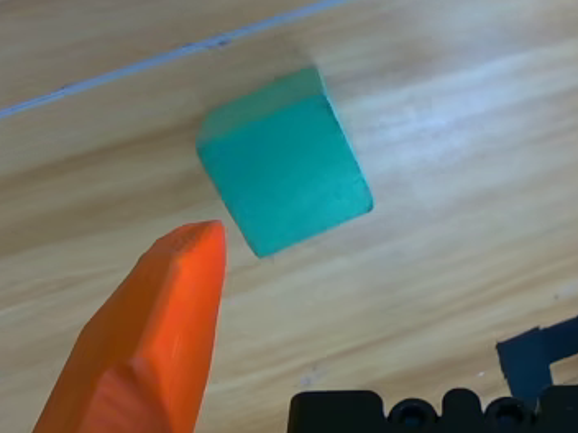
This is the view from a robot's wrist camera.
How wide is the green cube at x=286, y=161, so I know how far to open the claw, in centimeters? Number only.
4.0
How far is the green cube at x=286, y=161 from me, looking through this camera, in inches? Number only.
7.4
